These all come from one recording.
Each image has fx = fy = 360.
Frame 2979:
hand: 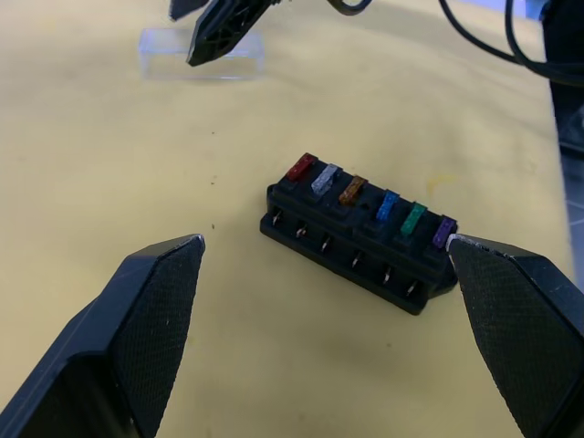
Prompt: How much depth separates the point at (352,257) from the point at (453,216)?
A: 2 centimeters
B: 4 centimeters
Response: B

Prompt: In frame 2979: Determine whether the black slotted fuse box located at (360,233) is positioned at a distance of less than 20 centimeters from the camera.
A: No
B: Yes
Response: B

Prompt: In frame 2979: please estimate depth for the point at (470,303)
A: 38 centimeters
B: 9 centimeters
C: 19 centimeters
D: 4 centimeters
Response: B

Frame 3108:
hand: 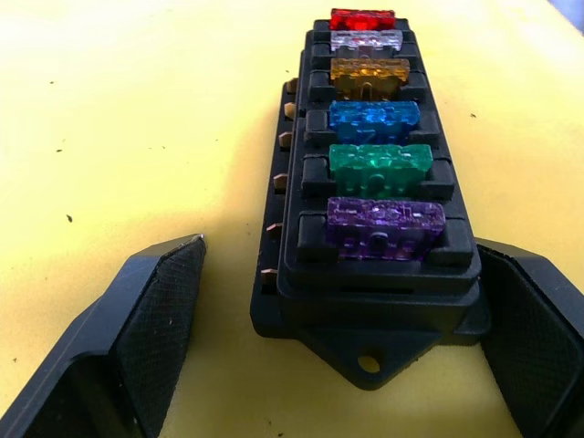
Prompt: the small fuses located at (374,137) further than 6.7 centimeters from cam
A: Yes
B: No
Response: A

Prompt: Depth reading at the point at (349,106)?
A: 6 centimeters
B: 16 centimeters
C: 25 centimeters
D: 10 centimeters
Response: D

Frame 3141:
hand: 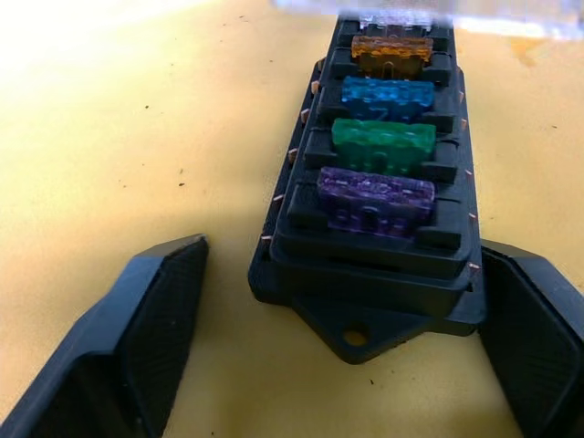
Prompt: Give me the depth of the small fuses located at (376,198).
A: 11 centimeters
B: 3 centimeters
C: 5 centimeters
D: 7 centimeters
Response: D

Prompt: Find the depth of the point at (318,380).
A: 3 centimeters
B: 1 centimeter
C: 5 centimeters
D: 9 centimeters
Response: D

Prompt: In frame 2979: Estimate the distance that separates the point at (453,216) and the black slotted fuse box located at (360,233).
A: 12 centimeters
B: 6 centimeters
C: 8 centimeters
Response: C

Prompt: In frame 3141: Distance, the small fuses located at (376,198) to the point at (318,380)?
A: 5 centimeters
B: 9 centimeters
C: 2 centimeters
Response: A

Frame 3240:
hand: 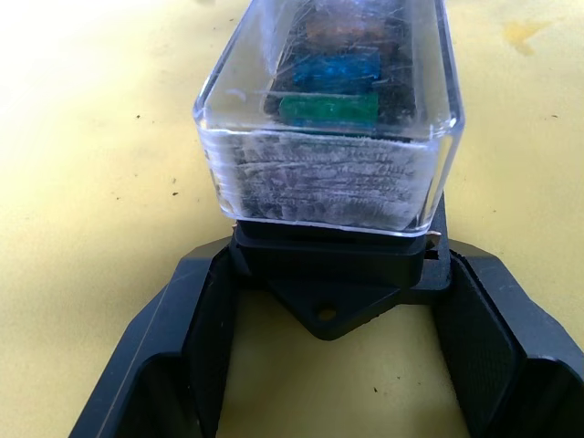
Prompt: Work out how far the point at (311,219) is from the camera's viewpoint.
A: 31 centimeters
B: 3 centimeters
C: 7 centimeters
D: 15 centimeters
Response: C

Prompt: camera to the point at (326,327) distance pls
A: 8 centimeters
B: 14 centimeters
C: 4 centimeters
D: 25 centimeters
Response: A

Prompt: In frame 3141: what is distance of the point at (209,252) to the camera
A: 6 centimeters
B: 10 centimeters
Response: B

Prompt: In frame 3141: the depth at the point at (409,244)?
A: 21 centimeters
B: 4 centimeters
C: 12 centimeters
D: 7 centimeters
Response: D

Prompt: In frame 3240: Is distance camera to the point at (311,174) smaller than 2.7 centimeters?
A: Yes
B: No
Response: B

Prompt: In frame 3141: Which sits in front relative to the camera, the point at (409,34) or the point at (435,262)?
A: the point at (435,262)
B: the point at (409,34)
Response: A

